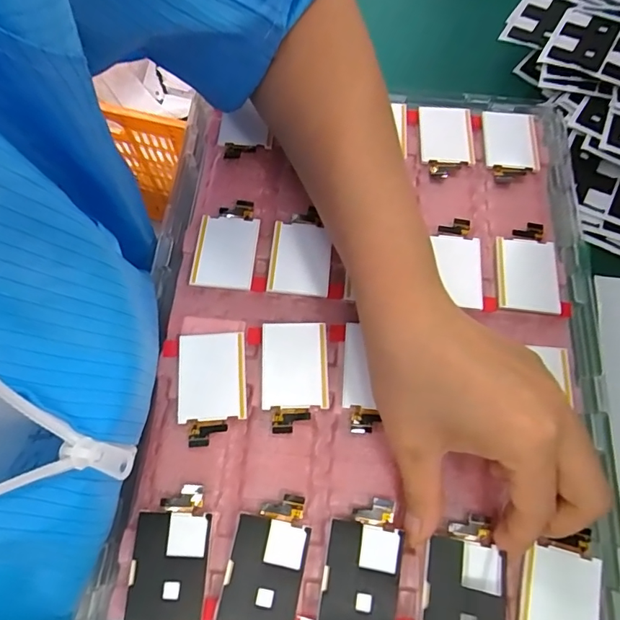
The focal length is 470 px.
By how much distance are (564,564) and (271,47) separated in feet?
0.923

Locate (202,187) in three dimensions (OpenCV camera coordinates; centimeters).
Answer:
(-6.9, -7.8, 30.1)

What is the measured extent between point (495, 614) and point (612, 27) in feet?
1.693

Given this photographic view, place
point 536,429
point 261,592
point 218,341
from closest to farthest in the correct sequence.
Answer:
point 536,429, point 261,592, point 218,341

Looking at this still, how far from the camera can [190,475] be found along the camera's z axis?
0.769 ft

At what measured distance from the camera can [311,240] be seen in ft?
0.933

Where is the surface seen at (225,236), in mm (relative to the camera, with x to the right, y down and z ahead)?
(-50, -44, 279)

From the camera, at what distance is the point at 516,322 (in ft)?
0.892

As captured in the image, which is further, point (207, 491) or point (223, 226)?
point (223, 226)

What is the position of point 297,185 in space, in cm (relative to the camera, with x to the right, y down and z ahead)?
(-0.8, -7.9, 29.8)

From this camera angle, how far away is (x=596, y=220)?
40.5 centimetres

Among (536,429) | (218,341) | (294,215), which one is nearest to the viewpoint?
(536,429)

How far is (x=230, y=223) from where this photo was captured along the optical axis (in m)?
0.282

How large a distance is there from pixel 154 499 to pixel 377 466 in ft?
0.369

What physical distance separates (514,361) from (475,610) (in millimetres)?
112

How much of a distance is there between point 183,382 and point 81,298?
8.5 centimetres

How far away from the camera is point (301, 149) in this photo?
0.240 meters

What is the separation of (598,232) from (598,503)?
0.940 ft

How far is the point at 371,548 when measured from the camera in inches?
8.73

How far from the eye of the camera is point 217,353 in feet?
0.835

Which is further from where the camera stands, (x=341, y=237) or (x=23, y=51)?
(x=341, y=237)

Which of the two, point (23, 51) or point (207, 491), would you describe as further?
point (207, 491)

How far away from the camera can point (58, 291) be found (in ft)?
0.556
